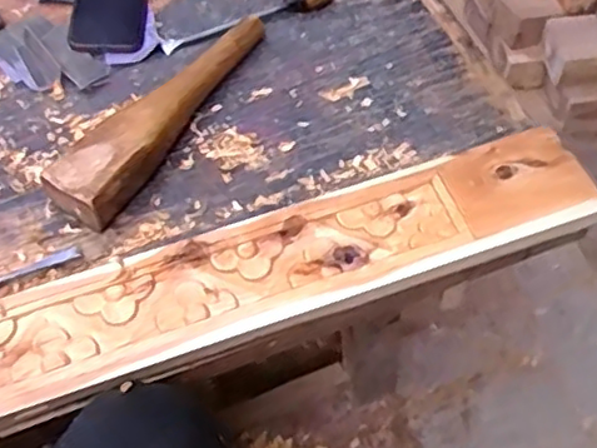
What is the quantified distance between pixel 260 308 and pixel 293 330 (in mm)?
38

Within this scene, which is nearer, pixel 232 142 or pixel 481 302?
pixel 232 142

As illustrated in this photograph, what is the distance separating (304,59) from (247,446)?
540 mm

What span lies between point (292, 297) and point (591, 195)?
0.877ft

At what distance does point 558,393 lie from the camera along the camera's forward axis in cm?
107.8

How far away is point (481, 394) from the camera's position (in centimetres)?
107.9

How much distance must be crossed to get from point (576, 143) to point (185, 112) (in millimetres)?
837

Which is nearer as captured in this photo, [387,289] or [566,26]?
[387,289]

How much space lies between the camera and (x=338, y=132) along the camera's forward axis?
0.74m

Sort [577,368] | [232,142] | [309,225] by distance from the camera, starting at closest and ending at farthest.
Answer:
1. [309,225]
2. [232,142]
3. [577,368]

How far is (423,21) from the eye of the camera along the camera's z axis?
0.81 meters

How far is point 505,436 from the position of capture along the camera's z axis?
41.22 inches

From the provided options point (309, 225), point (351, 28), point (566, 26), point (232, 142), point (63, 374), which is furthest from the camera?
point (566, 26)

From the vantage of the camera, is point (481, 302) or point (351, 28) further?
point (481, 302)

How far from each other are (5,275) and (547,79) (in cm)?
103.3

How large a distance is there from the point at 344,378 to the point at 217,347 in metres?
0.46

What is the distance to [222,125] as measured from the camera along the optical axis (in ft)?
2.47

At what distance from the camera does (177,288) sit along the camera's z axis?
2.021 feet

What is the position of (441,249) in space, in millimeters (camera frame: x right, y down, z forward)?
(117, 21, 629)

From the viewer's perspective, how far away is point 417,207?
0.65m

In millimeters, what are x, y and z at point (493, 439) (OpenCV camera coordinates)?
(266, 294, 1045)

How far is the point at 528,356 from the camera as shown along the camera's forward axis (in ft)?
3.63

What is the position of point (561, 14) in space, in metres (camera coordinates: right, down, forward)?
(0.448, -0.357, 1.308)
